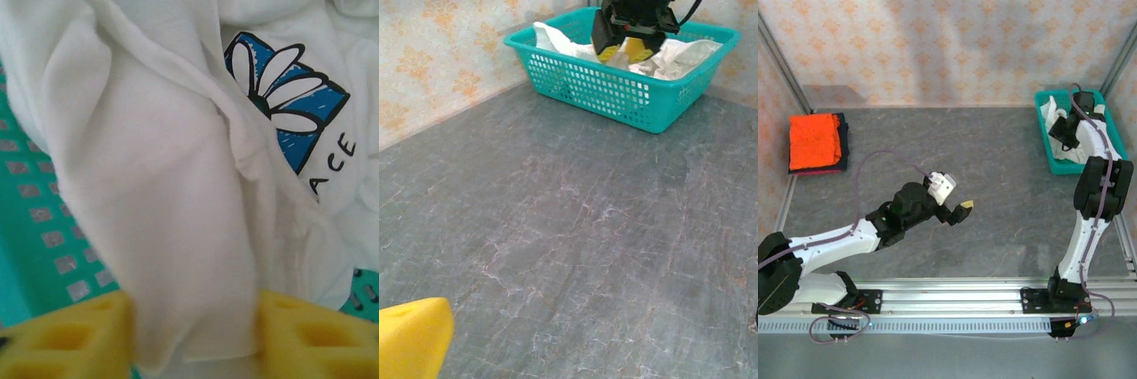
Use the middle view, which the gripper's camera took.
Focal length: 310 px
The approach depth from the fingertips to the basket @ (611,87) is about 415 mm.
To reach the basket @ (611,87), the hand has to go right.
